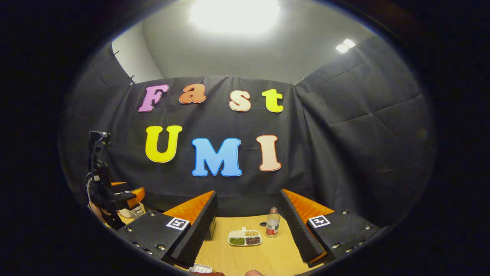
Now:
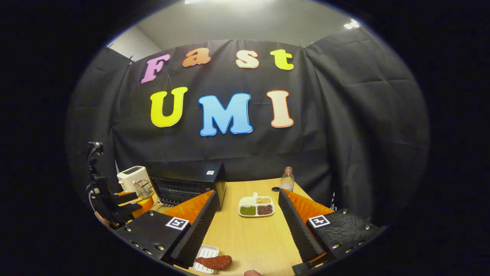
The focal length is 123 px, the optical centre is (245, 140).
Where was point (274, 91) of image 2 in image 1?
[264, 136]
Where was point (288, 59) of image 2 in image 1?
[278, 100]
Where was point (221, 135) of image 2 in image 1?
[212, 177]
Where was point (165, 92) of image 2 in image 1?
[161, 128]
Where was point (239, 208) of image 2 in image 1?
[229, 239]
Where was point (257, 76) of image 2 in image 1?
[248, 119]
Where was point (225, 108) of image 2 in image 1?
[216, 152]
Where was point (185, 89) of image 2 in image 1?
[180, 128]
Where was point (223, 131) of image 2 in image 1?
[214, 173]
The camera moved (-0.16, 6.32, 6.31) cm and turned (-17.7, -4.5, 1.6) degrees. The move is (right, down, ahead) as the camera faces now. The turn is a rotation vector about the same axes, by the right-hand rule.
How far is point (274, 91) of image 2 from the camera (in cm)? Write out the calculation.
Same point in image 1: (264, 136)
Lens distortion: too large to triangulate
Depth ≈ 74.4 cm
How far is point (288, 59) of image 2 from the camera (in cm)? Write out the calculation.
Same point in image 1: (278, 100)
Lens distortion: too large to triangulate
Depth ≈ 75.3 cm
